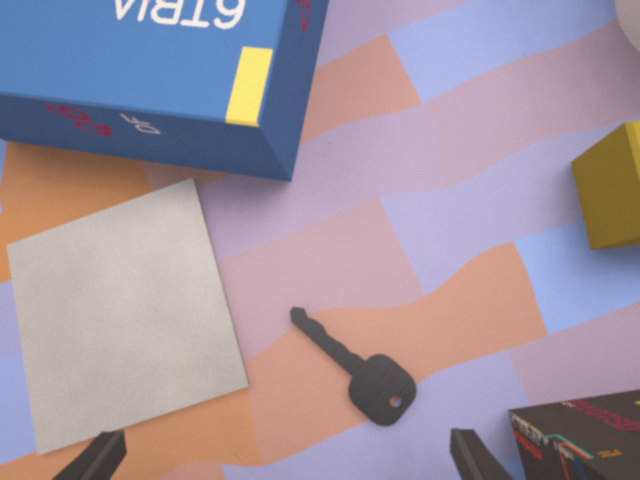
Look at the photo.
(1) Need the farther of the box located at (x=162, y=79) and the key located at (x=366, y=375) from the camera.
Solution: The key
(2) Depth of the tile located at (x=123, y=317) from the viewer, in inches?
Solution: 5.7 inches
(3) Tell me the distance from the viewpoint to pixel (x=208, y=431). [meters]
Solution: 0.136 meters
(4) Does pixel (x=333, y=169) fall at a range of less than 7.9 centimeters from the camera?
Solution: No
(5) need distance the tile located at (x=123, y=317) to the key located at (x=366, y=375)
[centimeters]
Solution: 9.2 centimeters
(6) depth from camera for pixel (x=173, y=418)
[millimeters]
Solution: 138 millimeters
